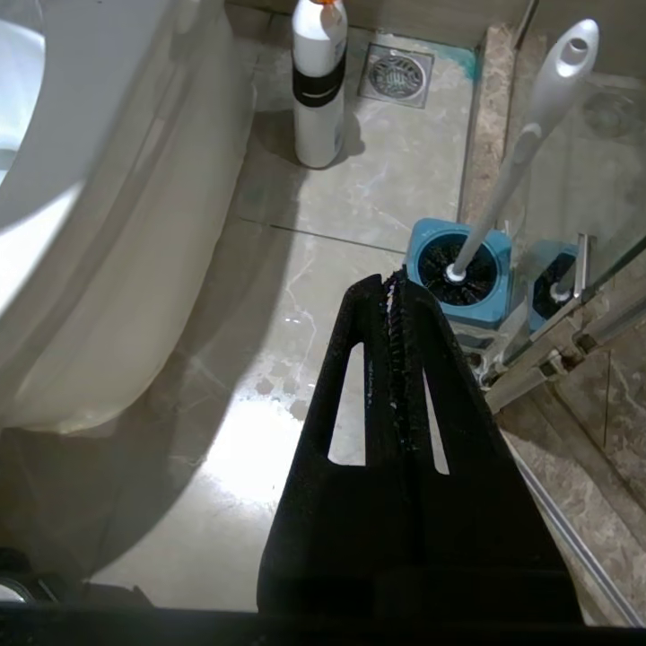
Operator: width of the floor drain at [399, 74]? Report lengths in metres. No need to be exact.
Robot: 0.10 m
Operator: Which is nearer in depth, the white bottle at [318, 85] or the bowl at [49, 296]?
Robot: the bowl
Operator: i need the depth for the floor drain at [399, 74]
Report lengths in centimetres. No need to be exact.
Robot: 86 cm
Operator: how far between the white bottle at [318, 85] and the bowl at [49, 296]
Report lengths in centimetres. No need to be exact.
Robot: 42 cm
